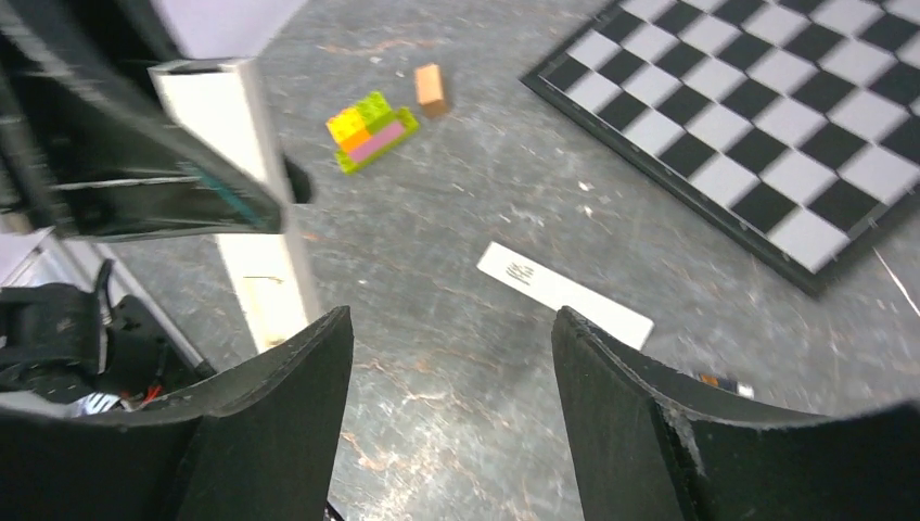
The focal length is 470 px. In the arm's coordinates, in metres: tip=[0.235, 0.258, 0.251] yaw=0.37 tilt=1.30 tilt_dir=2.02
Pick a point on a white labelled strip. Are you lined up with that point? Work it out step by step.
White labelled strip: pixel (502, 265)
Where the gripper would land, going straight down: (548, 400)
Error right in the image ≈ -0.030 m
Error up in the image ≈ 0.116 m
Image right, in the arm's axes = (cos(yaw), sin(yaw)) = (cos(0.37), sin(0.37)) = (0.932, 0.362)
Image up, in the arm's axes = (-sin(yaw), cos(yaw)) = (-0.362, 0.932)
Move = error right × image right + error up × image up = -0.030 × (0.932, 0.362) + 0.116 × (-0.362, 0.932) = (-0.070, 0.097) m
Target = tip + move = (0.235, 0.258) + (-0.070, 0.097) = (0.165, 0.355) m
Length of the move = √((-0.070)² + 0.097²) = 0.120 m
Lined up (within 0.02 m)? 0.120 ≥ 0.02, so no
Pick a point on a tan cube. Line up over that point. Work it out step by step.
Tan cube: pixel (430, 86)
Where the gripper would land, going straight down: (548, 400)
Error right in the image ≈ -0.095 m
Error up in the image ≈ 0.318 m
Image right, in the arm's axes = (cos(yaw), sin(yaw)) = (cos(0.37), sin(0.37)) = (0.932, 0.362)
Image up, in the arm's axes = (-sin(yaw), cos(yaw)) = (-0.362, 0.932)
Move = error right × image right + error up × image up = -0.095 × (0.932, 0.362) + 0.318 × (-0.362, 0.932) = (-0.204, 0.262) m
Target = tip + move = (0.235, 0.258) + (-0.204, 0.262) = (0.031, 0.520) m
Length of the move = √((-0.204)² + 0.262²) = 0.332 m
Lined up before the move (within 0.02 m)? 0.332 ≥ 0.02, so no
